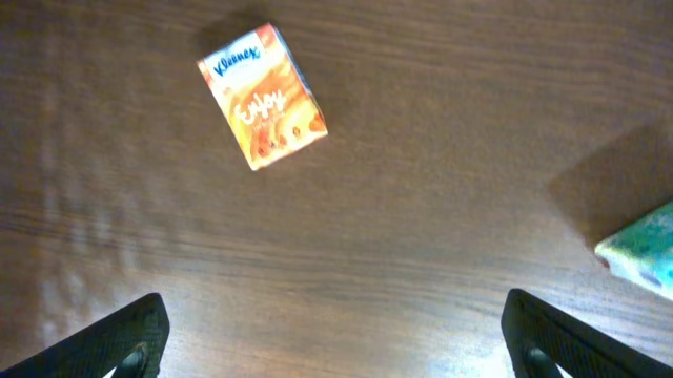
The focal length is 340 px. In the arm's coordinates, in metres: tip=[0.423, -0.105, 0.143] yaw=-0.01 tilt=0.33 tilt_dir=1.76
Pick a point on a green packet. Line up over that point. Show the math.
Green packet: at (636, 251)
Going straight down, the gripper lands at: (350, 210)
Offset right in the picture ≈ 0.173 m
Offset up in the picture ≈ -0.015 m
Picture right, in the arm's axes = (cos(yaw), sin(yaw)) = (cos(-0.01), sin(-0.01)) = (1.000, -0.010)
Picture up, in the arm's axes = (-sin(yaw), cos(yaw)) = (0.010, 1.000)
Move = offset right · picture right + offset up · picture up = 0.173 · (1.000, -0.010) + (-0.015) · (0.010, 1.000) = (0.173, -0.017) m
Goal = tip + move = (0.423, -0.105) + (0.173, -0.017) = (0.596, -0.122) m
Length of the move = √(0.173² + (-0.017)²) = 0.174 m
Already lined up (within 0.02 m)? 0.174 ≥ 0.02, so no
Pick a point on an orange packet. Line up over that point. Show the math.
Orange packet: at (250, 72)
Going straight down, the gripper lands at: (350, 210)
Offset right in the picture ≈ -0.061 m
Offset up in the picture ≈ 0.088 m
Picture right, in the arm's axes = (cos(yaw), sin(yaw)) = (cos(-0.01), sin(-0.01)) = (1.000, -0.010)
Picture up, in the arm's axes = (-sin(yaw), cos(yaw)) = (0.010, 1.000)
Move = offset right · picture right + offset up · picture up = -0.061 · (1.000, -0.010) + 0.088 · (0.010, 1.000) = (-0.060, 0.089) m
Goal = tip + move = (0.423, -0.105) + (-0.060, 0.089) = (0.363, -0.016) m
Length of the move = √((-0.060)² + 0.089²) = 0.107 m
Already lined up (within 0.02 m)? 0.107 ≥ 0.02, so no
